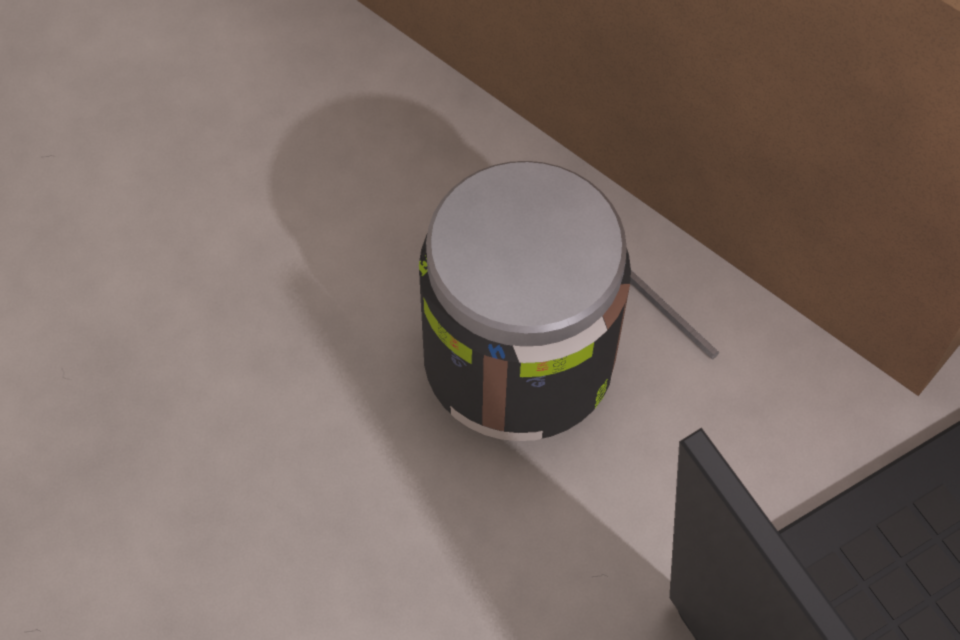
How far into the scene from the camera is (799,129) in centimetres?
60.3

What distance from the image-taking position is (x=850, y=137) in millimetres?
584

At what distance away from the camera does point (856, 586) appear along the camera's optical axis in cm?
62.5

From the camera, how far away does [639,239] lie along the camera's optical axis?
0.715 metres

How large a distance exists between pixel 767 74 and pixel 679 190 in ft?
0.364

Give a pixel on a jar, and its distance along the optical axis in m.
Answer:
[523,299], 0.585 m

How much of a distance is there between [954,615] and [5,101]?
492 mm

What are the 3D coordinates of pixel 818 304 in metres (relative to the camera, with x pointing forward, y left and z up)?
(0.682, -0.149, 0.007)

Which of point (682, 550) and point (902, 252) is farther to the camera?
point (902, 252)

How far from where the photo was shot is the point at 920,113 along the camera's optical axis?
548 millimetres

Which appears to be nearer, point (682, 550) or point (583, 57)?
point (682, 550)

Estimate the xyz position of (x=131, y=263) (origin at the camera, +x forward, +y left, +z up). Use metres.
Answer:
(0.707, 0.159, 0.026)

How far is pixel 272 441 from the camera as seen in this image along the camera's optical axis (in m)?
0.666

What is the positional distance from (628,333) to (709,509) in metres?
0.227

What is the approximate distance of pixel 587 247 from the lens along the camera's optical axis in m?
0.596

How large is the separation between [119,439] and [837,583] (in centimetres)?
30.7

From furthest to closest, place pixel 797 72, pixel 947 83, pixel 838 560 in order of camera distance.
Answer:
pixel 838 560 > pixel 797 72 > pixel 947 83

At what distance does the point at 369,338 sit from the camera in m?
0.690
